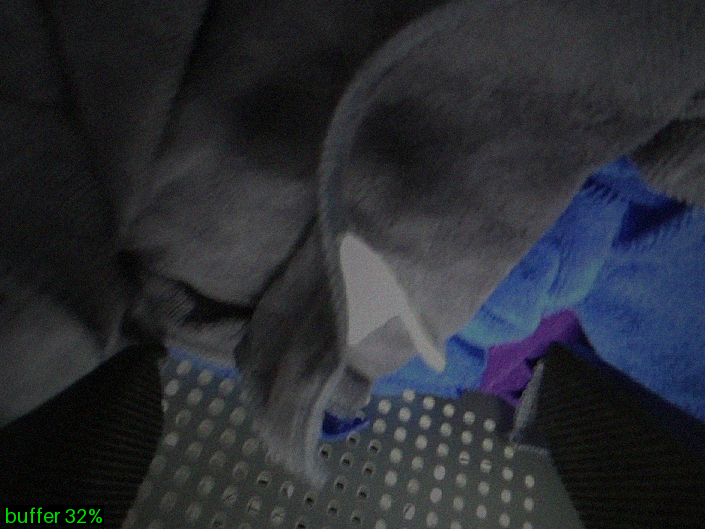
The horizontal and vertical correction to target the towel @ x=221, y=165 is 3.5 cm left and 3.8 cm up.
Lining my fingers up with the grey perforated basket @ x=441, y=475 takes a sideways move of 4.2 cm right.
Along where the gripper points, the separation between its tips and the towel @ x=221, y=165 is 4.8 cm.
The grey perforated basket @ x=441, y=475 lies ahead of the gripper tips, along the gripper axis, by 9.0 cm.
